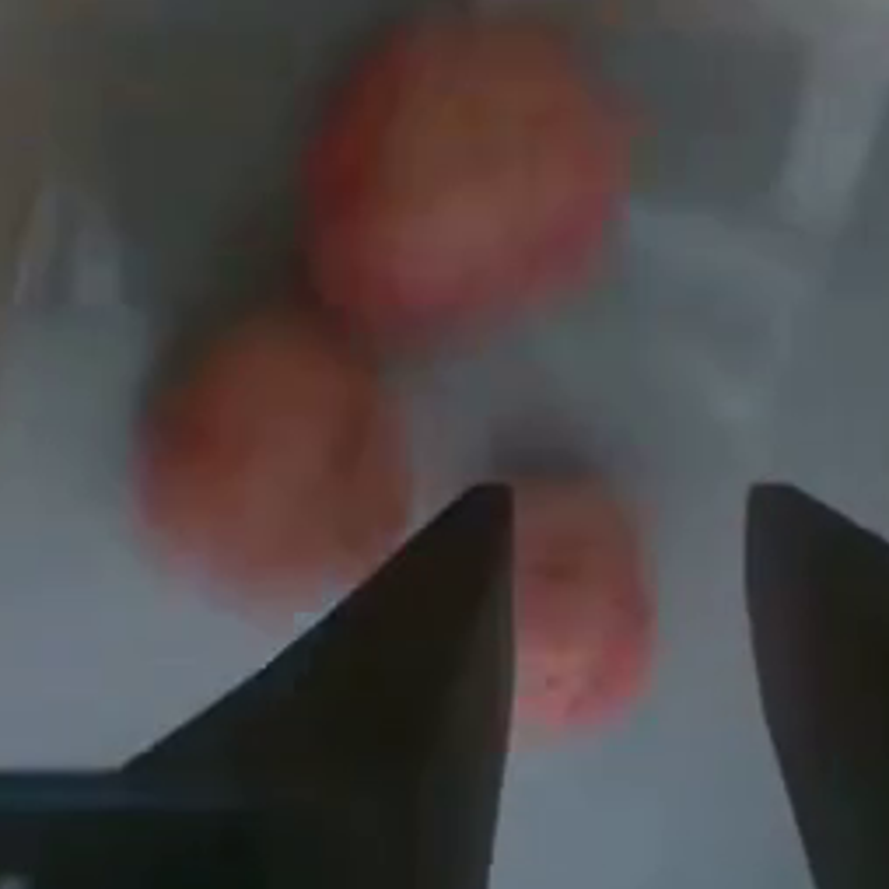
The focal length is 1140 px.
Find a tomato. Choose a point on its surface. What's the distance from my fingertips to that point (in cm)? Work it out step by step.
Where the fingertips would meet: pixel (648, 517), depth ~ 10.9 cm
Tomato: pixel (470, 148), depth ~ 10.9 cm
Ahead = object depth - fingertip depth = 10.9 - 10.9 = 0.0 cm
Right of the fingertips ~ -1.7 cm
Down from the fingertips ~ -3.5 cm
Total distance = sqrt(ahead**2 + right**2 + down**2) = sqrt(0.0**2 + (-1.7)**2 + (-3.5)**2) = 3.9 cm
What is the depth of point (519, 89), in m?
0.110
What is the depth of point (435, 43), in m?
0.110
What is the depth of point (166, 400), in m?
0.125
